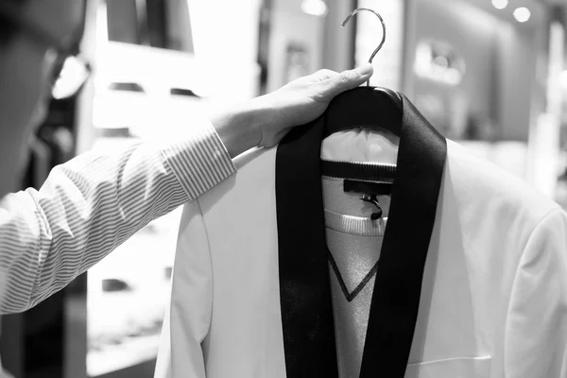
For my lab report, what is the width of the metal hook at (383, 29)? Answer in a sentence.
I'd estimate 5.1 cm.
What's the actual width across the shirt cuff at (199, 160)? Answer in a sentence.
My estimate is 9.8 cm.
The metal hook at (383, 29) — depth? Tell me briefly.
Looks like 103.0 cm.
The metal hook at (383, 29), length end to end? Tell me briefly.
Around 9.5 cm long.
